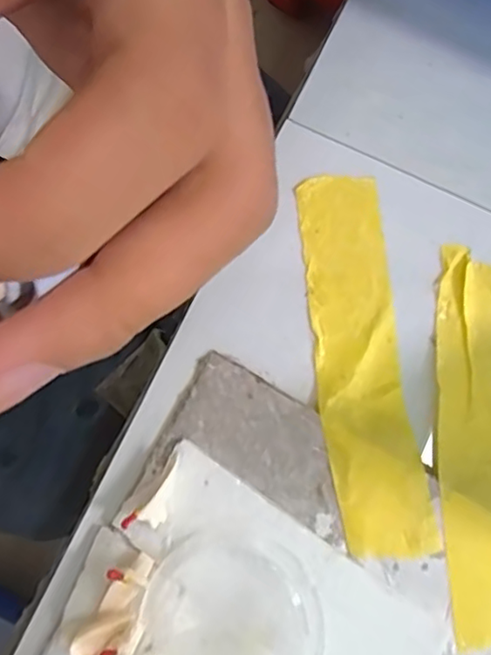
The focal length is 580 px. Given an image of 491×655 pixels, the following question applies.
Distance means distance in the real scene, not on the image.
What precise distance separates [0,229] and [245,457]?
8.6 cm

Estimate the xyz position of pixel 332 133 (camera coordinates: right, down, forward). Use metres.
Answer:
(0.022, -0.049, 0.137)

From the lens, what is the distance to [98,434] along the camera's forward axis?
12.58 inches

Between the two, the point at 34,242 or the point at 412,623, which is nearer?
the point at 34,242

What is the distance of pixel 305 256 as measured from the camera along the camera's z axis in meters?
0.14

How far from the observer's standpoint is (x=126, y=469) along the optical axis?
0.15 meters

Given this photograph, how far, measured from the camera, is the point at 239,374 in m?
0.14

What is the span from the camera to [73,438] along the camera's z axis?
0.32 meters

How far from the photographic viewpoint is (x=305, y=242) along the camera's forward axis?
5.49 inches

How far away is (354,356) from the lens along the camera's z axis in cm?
13.8

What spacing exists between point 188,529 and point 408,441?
5.1 cm

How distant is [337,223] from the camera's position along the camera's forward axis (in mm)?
138

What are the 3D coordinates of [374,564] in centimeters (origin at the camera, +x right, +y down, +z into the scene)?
(2.9, 4.9, 13.6)

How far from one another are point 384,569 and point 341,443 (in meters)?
0.03

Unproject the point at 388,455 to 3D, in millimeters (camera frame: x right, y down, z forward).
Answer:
(32, 27, 134)

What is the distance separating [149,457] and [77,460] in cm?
19.0

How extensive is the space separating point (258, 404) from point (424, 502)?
0.04 meters

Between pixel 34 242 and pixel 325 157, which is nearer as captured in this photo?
pixel 34 242

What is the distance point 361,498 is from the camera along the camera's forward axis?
13.6cm

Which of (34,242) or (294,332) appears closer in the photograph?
(34,242)

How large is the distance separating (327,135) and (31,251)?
8.8cm
